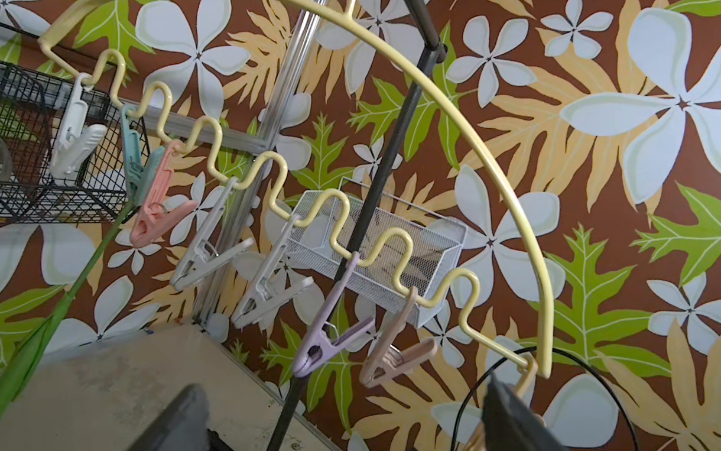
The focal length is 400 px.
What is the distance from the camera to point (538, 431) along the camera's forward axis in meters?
0.08

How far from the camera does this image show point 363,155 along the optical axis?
764 millimetres

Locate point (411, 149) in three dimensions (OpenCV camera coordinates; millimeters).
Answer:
(93, -133, 717)

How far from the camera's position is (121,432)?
0.57 m

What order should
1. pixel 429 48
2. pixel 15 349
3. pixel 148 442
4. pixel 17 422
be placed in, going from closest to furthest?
pixel 148 442, pixel 429 48, pixel 17 422, pixel 15 349

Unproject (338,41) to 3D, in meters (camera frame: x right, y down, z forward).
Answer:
(-0.046, -0.358, 0.787)

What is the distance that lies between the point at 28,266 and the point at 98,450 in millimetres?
256

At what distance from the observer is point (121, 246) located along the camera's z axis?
0.68 meters

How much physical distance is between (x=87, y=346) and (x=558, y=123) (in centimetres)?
85.6

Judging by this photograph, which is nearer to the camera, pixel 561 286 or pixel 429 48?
pixel 429 48

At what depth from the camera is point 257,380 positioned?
0.88 m

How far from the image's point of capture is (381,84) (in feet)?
2.44

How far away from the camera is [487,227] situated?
665mm

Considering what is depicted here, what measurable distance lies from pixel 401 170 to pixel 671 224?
0.40m

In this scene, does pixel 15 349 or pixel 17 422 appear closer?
pixel 17 422

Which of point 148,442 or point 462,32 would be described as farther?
point 462,32

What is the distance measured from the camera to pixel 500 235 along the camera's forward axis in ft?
2.15

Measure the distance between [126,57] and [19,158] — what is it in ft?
0.60

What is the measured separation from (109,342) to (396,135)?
0.63 m

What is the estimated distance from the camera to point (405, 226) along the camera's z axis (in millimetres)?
725

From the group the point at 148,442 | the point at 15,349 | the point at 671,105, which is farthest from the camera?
the point at 15,349

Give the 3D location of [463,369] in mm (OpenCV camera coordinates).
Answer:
(169, 218, 693)

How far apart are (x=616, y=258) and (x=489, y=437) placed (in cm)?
59.6
